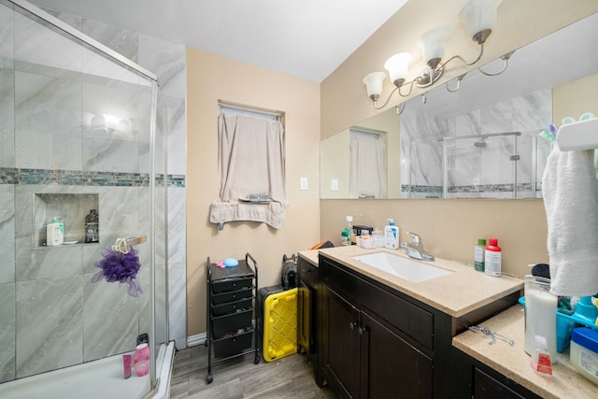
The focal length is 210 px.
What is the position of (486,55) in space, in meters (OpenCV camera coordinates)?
(0.88, -0.67, 0.98)

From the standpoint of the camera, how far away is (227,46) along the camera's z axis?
171cm

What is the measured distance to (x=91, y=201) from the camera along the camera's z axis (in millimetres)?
1431

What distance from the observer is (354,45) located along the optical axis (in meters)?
1.70

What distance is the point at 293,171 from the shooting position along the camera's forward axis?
211 cm

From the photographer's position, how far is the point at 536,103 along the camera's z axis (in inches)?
32.9

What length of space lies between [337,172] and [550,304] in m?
1.60

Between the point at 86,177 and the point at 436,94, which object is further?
the point at 86,177

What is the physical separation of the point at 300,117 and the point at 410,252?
160 centimetres

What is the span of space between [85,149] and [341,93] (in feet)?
6.52

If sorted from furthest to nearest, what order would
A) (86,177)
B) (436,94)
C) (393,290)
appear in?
(86,177) → (436,94) → (393,290)

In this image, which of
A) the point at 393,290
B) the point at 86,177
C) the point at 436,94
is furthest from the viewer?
the point at 86,177

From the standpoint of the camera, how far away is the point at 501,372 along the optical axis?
0.51 meters

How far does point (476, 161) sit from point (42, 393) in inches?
105

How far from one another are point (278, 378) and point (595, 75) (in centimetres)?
210

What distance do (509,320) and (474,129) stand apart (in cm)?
83

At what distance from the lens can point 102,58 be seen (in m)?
1.36

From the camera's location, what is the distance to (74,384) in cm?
125

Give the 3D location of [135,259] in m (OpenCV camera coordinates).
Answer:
(-1.01, 0.37, 1.30)

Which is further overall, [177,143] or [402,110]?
[177,143]

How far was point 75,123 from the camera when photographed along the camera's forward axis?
1.35 meters

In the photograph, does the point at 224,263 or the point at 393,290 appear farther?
the point at 224,263

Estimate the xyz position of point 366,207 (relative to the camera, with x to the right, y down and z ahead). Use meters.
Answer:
(0.54, 0.07, 1.69)
